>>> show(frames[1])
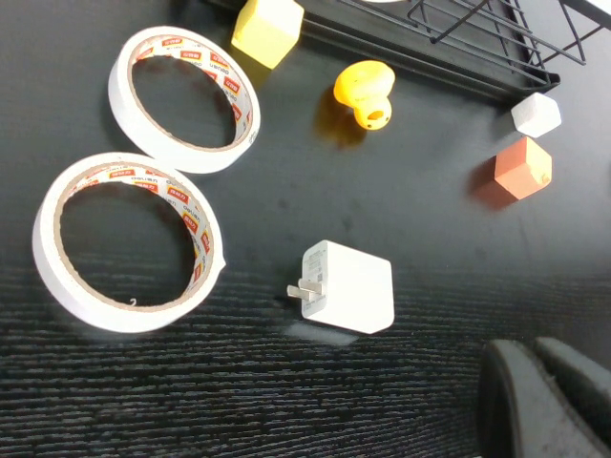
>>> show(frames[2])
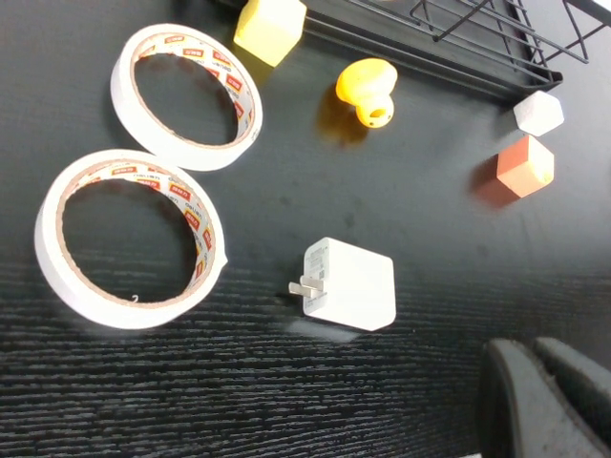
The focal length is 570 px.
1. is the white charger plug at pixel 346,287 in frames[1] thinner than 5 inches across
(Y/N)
Y
